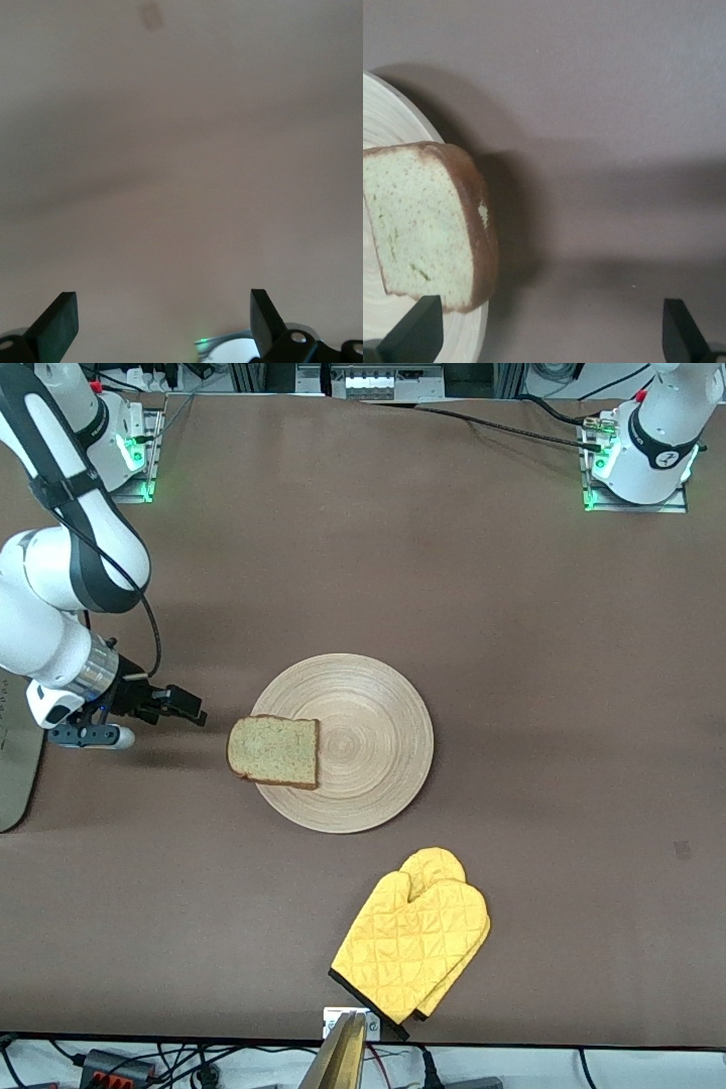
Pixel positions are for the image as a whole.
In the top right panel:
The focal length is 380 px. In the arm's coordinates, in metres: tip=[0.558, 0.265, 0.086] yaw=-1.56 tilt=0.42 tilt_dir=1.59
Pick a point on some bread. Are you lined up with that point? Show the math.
Bread: pixel (428, 228)
Where the gripper would land: (619, 246)
Error right in the image ≈ -0.109 m
Error up in the image ≈ 0.016 m
Image right, in the arm's axes = (cos(yaw), sin(yaw)) = (cos(-1.56), sin(-1.56)) = (0.011, -1.000)
Image up, in the arm's axes = (-sin(yaw), cos(yaw)) = (1.000, 0.011)
Move = error right * image right + error up * image up = -0.109 * (0.011, -1.000) + 0.016 * (1.000, 0.011) = (0.015, 0.109) m
New position = tip + move = (0.558, 0.265) + (0.015, 0.109) = (0.573, 0.374) m
Length of the move = sqrt(0.015^2 + 0.109^2) = 0.110 m
Lined up (within 0.02 m)? 0.110 >= 0.02, so no
